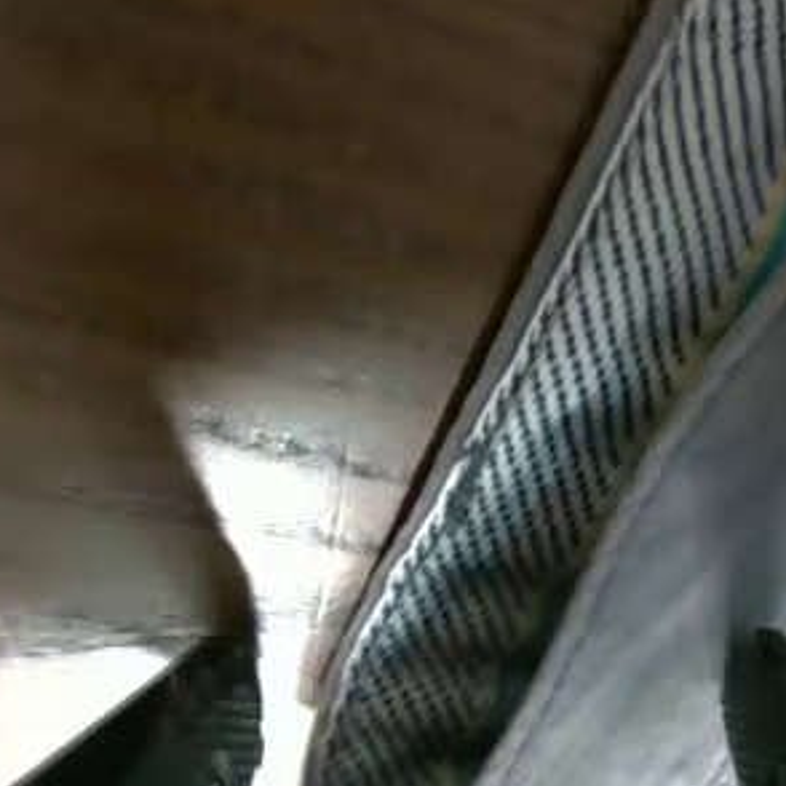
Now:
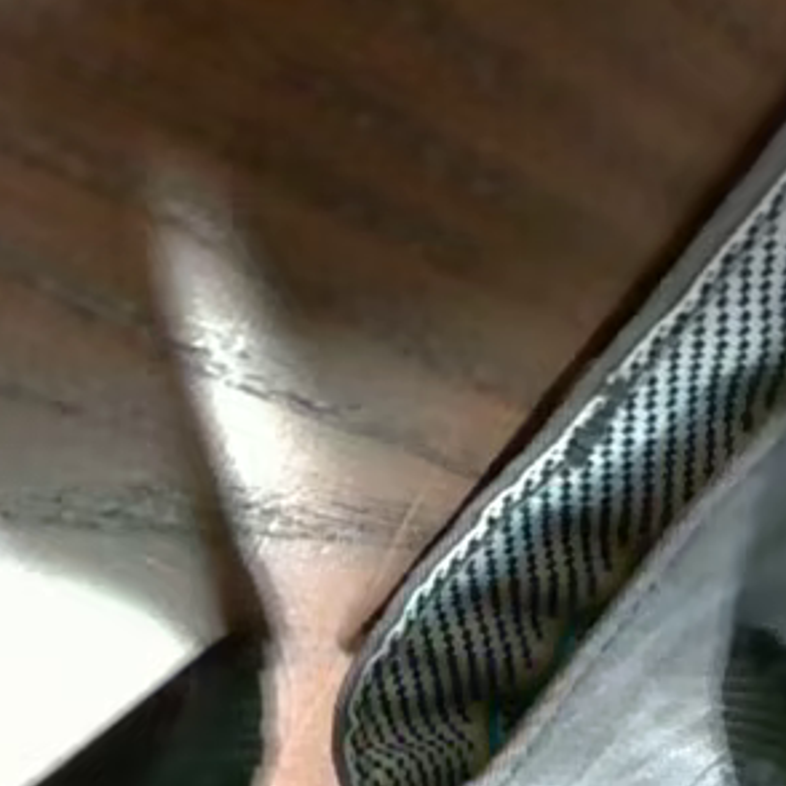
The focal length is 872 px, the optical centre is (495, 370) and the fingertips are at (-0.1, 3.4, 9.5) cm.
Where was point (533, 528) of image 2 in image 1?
[439, 586]
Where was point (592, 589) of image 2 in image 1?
[513, 632]
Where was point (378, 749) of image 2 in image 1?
out of view
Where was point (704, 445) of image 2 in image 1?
[576, 487]
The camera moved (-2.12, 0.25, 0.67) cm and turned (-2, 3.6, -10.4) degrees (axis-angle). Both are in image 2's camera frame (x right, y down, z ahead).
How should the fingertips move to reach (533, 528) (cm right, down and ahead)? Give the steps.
Same point in image 1: (439, 586)
Lens distortion: small
Without the rotation = (439, 586) rotated by (2, -3.6, 10.4) degrees = (349, 537)
Disparity in x = 349 - 533 = -184 px
Pixels from centre = 349 - 495 = -146 px
Depth = (focal length * move right - pixels from centre * move ahead) / disparity = (872 * (-2.12) - (-146) * 0.67) / (-184) = (-1848.64 - (-97.82)) / (-184) = -1750.82 / (-184) = 9.5 cm
Right of the camera = (x - centre x) * depth / focal length = (533 - 495) * 9.5 / 872 = 0.4 cm
Down from the camera = (y - centre y) * depth / focal length = (528 - 370) * 9.5 / 872 = 1.7 cm
From the fingertips = (right, down, depth) - fingertips = (0.4, 1.7, 9.5) - (-0.1, 3.4, 9.5) = (0.5, -1.7, 0.0) cm
If I closed now, would that point be between the fingertips? maybe
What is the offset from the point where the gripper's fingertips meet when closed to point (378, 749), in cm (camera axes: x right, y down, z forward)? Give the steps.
Same point in image 1: out of view, so can't triangulate
Depth by eye ~ 9.5 cm
Right of the camera = (x - centre x) * depth / focal length = (378 - 495) * 9.5 / 872 = -1.3 cm
Down from the camera = (y - centre y) * depth / focal length = (749 - 370) * 9.5 / 872 = 4.1 cm
From the fingertips = (right, down, depth) - fingertips = (-1.3, 4.1, 9.5) - (-0.1, 3.4, 9.5) = (-1.2, 0.7, 0.0) cm
If I closed now, would that point be between the fingertips? yes
